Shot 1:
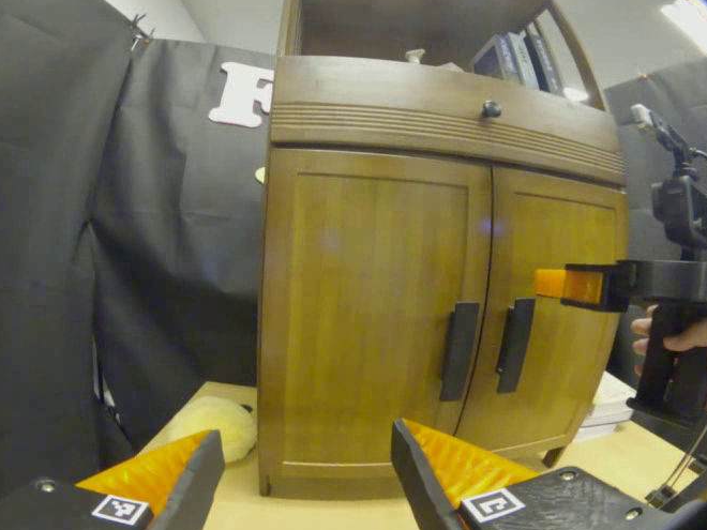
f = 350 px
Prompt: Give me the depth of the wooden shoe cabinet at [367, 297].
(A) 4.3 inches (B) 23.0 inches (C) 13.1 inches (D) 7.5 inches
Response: C

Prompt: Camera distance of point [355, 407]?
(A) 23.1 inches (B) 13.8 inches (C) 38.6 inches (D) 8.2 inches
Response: B

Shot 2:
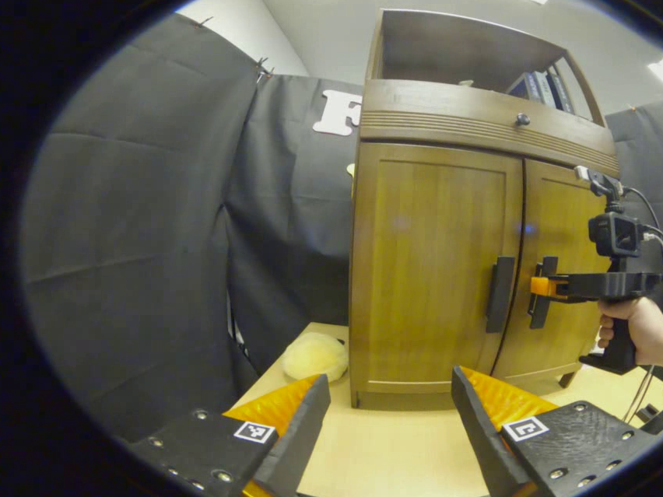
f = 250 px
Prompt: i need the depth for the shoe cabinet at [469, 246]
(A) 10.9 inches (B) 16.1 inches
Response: A

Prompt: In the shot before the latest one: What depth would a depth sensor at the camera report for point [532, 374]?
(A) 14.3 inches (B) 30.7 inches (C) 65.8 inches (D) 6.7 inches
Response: A

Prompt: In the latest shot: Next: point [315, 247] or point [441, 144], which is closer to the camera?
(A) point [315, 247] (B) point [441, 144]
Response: B

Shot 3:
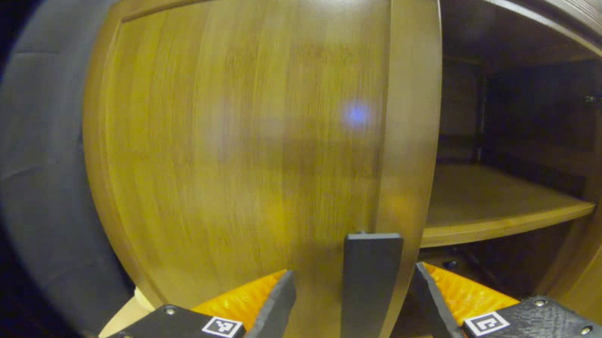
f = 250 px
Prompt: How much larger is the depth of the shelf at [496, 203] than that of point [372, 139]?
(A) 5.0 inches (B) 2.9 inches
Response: B

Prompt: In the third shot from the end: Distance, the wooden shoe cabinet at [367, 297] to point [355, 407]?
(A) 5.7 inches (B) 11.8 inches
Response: A

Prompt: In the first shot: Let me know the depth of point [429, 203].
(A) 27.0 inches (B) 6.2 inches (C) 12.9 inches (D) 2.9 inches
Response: C

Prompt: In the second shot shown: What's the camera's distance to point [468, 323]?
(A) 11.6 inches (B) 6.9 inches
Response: A

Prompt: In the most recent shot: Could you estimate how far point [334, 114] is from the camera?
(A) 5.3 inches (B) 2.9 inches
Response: A

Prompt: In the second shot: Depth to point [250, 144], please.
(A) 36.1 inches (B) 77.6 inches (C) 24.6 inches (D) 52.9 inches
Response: A

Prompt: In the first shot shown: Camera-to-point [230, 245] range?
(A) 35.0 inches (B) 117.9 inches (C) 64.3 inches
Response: A

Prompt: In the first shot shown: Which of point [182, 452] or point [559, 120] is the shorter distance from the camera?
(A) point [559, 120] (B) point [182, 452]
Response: B

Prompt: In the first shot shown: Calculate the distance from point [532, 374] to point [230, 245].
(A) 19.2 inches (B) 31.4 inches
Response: B

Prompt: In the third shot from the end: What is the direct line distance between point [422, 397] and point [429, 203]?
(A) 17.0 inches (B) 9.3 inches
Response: B

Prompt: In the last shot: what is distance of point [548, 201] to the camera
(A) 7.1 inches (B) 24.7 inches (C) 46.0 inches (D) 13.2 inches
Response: A

